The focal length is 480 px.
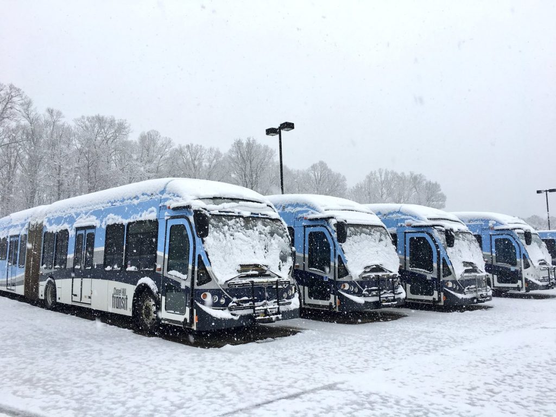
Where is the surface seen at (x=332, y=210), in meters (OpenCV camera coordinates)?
(1.46, 0.07, 12.84)

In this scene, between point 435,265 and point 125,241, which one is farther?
point 435,265

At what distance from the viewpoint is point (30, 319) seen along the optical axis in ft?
42.9

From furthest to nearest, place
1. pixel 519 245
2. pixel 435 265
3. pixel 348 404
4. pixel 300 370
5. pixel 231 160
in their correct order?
pixel 231 160 → pixel 519 245 → pixel 435 265 → pixel 300 370 → pixel 348 404

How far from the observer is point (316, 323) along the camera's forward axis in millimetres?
12477

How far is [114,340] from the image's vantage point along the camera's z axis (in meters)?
9.88

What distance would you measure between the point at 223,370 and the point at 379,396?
97.5 inches

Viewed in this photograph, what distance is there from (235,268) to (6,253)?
1429cm

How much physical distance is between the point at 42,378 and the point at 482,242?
16.9m

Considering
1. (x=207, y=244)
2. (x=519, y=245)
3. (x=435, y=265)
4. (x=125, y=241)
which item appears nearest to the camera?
(x=207, y=244)

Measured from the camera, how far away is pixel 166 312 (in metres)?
9.67

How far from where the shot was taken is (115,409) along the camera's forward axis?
548 cm

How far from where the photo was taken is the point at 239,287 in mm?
9281

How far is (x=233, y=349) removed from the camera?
8.91 meters

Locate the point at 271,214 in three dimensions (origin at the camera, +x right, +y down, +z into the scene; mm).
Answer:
(-142, 142, 10883)

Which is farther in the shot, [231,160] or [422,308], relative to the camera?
[231,160]

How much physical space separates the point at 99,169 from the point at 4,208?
8.59 meters

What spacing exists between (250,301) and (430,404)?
14.7 feet

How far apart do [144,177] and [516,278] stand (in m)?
29.9

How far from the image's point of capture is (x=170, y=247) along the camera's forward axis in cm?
987

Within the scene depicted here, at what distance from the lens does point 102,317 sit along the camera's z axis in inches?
542

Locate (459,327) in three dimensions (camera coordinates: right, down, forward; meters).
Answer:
(4.34, 2.86, 11.49)
